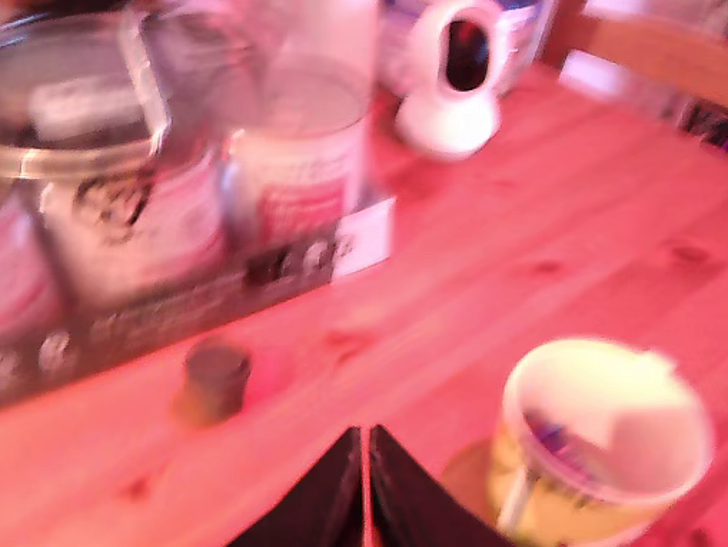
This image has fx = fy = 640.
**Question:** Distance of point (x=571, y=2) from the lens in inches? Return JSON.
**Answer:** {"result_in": 30.3}

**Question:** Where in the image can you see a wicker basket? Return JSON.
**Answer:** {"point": null}

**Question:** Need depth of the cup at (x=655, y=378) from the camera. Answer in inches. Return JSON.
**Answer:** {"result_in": 11.5}

